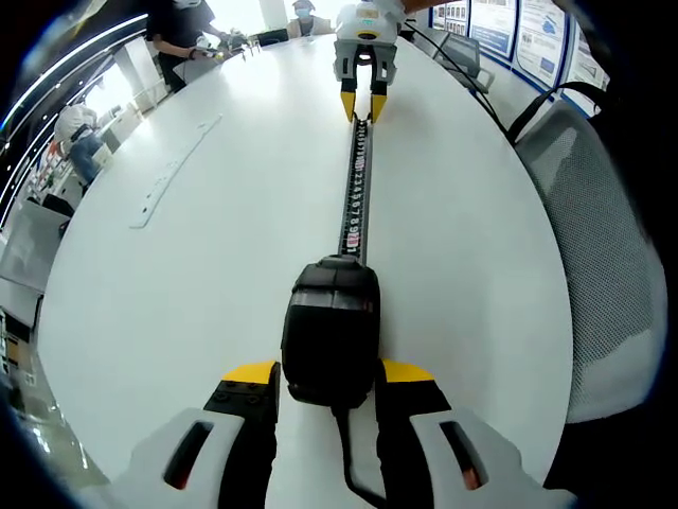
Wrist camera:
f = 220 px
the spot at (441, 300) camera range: 6.8 in
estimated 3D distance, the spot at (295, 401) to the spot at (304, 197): 7.7 in
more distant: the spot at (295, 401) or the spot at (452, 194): The spot at (452, 194)
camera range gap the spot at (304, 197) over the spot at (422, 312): 2.5 in
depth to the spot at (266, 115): 13.4 in
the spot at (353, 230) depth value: 8.0 in
